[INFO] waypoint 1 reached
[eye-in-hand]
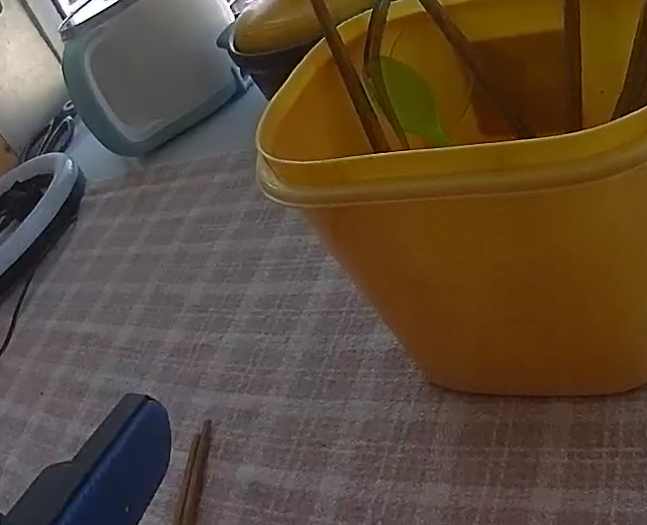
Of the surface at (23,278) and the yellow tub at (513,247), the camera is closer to the yellow tub at (513,247).
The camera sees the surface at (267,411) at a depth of 312 mm.
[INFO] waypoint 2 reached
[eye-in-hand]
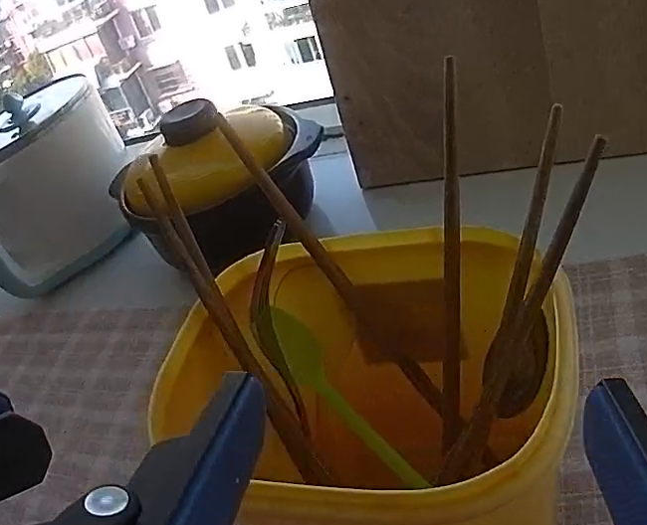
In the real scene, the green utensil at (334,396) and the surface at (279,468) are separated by 47 mm, point to point.
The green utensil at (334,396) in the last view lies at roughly 257 mm from the camera.
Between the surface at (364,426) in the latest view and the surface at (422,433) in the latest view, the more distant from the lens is the surface at (422,433) in the latest view.
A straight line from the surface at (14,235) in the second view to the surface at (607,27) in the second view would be 540 mm long.
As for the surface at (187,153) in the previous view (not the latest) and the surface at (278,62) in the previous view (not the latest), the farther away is the surface at (187,153) in the previous view (not the latest).
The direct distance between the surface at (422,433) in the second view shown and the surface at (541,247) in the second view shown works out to 179 mm.
